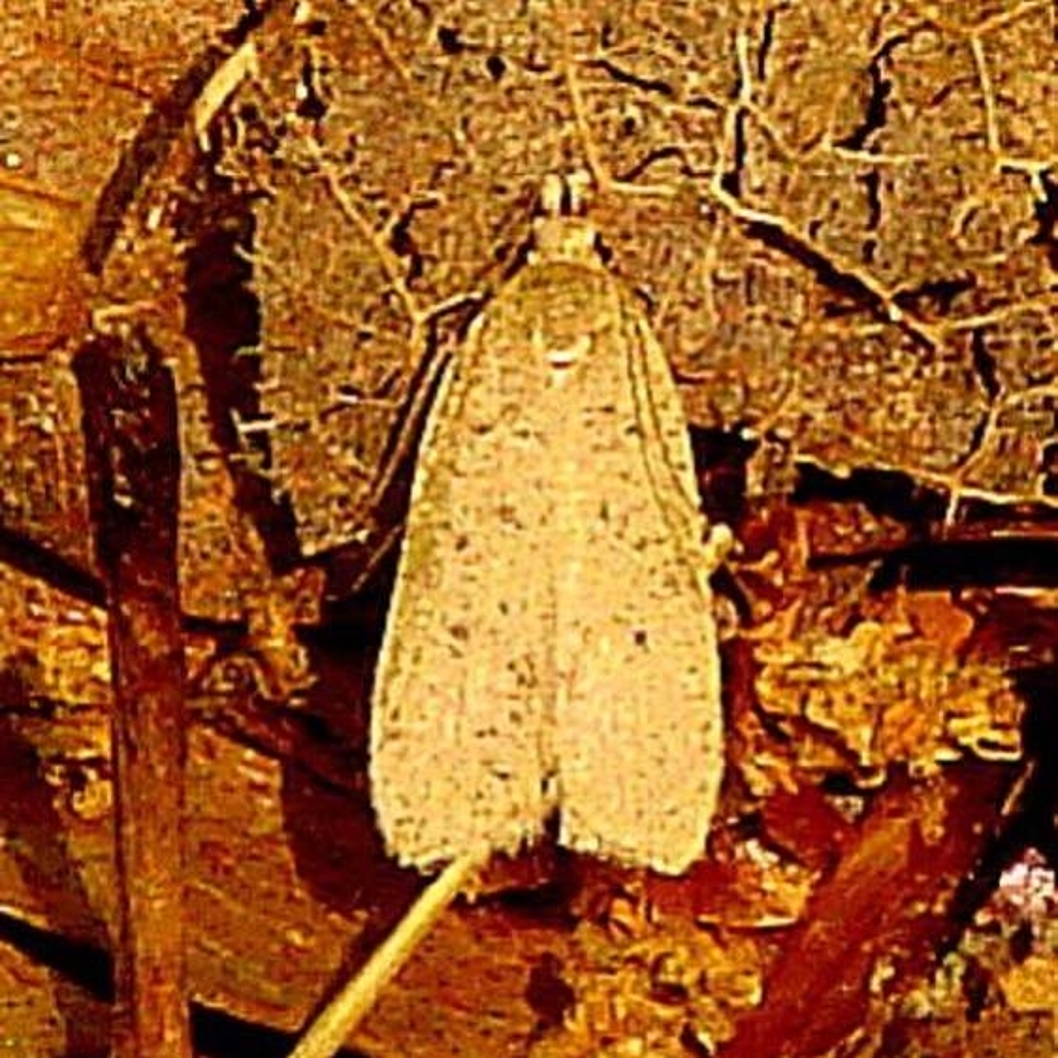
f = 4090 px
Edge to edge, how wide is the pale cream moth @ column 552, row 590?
0.3 inches

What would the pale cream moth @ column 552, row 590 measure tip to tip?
0.6 inches

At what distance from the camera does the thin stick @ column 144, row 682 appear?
3.6 inches

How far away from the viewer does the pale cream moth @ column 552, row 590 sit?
3.6 inches

